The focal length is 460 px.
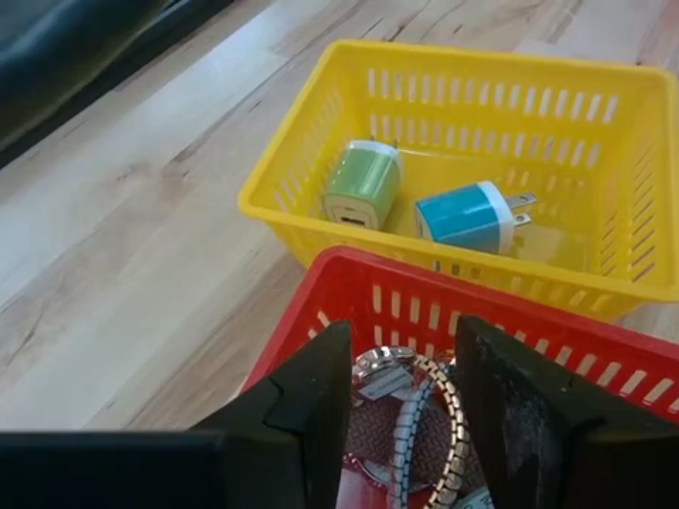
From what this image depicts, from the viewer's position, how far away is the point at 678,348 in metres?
0.118

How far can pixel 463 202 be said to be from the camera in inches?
7.43

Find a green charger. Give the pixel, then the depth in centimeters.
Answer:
[362, 180], 20.5 centimeters

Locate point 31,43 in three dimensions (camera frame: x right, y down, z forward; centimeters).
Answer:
(-20.7, -14.3, 32.0)

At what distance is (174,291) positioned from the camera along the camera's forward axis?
0.225m

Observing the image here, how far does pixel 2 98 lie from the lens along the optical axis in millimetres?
303

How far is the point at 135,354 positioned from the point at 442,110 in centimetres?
18.5

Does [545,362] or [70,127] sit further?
[70,127]

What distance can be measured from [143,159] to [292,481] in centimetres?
27.1

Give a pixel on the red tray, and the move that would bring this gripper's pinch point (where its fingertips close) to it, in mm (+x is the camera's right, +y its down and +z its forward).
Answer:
[378,269], offset (-4, -15, 39)

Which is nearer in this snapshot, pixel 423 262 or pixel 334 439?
pixel 334 439

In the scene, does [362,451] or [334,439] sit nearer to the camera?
[334,439]

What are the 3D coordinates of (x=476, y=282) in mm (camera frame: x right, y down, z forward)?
(46, 9, 152)

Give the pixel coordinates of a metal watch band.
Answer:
[409, 416]

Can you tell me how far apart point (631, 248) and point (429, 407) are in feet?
0.318

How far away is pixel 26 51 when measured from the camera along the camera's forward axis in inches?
12.51

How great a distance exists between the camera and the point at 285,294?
215 millimetres

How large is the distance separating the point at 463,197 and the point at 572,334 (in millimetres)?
79

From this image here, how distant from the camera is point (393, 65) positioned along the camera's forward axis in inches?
8.72

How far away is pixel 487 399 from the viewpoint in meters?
0.084
